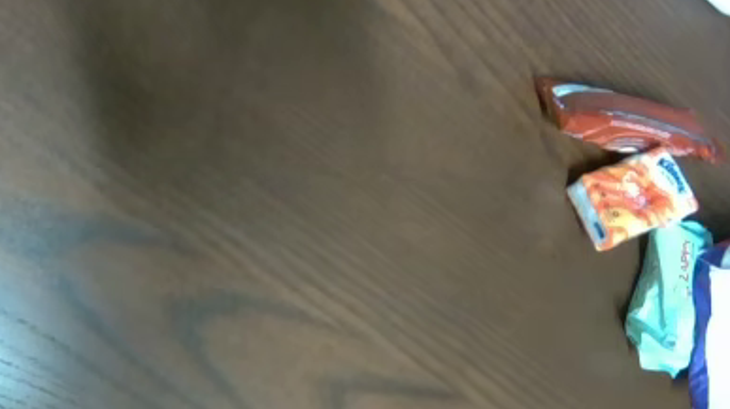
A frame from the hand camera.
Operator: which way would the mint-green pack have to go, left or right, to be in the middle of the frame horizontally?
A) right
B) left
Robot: B) left
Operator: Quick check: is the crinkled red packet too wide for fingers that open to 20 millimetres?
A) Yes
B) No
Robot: A) Yes
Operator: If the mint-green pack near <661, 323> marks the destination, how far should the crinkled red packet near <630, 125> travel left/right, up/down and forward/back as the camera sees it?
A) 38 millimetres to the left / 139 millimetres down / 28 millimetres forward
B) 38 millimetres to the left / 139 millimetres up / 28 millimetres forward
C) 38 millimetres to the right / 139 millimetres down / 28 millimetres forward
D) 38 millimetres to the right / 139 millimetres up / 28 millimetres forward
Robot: C) 38 millimetres to the right / 139 millimetres down / 28 millimetres forward
